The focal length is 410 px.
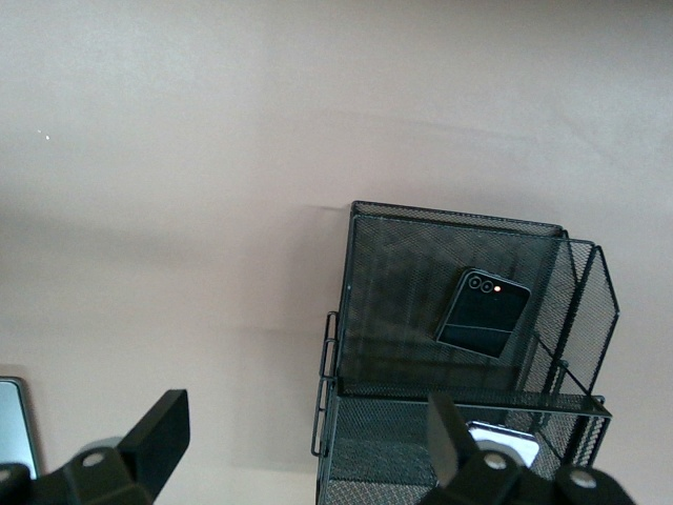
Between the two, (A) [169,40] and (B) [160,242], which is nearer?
(A) [169,40]

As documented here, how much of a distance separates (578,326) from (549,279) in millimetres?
75

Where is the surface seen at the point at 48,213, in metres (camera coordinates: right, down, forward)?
(-0.317, -0.045, 0.439)

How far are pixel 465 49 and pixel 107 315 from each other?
19.36 inches

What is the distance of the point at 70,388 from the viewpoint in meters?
0.509

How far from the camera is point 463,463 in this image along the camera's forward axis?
11.0 cm

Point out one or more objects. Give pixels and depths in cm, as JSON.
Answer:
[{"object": "basket", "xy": [421, 264], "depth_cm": 46.9}, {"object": "small squarish black phone", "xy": [481, 315], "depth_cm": 41.2}]

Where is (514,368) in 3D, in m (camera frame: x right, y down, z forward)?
(0.223, 0.146, 0.515)

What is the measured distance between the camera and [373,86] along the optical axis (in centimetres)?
41.0

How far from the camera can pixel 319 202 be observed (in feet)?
1.461

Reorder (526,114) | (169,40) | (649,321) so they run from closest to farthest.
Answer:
1. (169,40)
2. (526,114)
3. (649,321)

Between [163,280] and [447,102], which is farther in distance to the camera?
[163,280]

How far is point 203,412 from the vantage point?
52.5 centimetres

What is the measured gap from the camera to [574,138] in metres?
0.432

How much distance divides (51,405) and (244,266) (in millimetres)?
320

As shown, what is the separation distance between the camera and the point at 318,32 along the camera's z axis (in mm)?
393

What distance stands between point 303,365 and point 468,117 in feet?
1.132

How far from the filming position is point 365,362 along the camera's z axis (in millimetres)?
506
